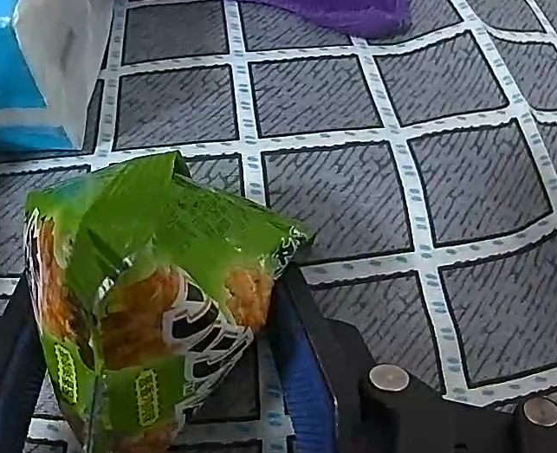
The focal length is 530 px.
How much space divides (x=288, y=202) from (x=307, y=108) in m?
0.034

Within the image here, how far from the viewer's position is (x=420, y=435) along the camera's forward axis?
0.238 feet

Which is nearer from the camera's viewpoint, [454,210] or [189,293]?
[189,293]

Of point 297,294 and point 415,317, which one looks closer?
point 297,294

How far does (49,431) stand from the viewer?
10.7cm

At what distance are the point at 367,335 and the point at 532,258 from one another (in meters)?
0.050

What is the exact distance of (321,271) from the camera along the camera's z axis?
13.2 cm

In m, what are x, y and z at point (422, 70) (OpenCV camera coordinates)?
(0.049, -0.049, 0.167)

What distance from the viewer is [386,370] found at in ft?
0.281

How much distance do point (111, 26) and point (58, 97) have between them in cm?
6.2

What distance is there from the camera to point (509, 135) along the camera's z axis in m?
0.152

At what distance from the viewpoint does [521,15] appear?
0.185 m

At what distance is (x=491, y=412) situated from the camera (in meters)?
0.081

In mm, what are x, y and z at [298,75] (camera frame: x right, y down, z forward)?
(7, -47, 166)

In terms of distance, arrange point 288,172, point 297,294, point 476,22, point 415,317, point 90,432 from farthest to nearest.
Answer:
point 476,22 > point 288,172 > point 415,317 > point 297,294 > point 90,432

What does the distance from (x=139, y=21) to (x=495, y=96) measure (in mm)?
129

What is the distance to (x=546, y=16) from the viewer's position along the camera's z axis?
0.185 m

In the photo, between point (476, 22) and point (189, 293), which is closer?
point (189, 293)

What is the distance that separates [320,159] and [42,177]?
0.259 ft

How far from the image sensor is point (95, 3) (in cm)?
15.7

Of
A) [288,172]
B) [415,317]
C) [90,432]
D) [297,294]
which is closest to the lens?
[90,432]

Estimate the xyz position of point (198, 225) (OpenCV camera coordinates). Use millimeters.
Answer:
(-13, 0, 89)

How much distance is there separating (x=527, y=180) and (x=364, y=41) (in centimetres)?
7.4
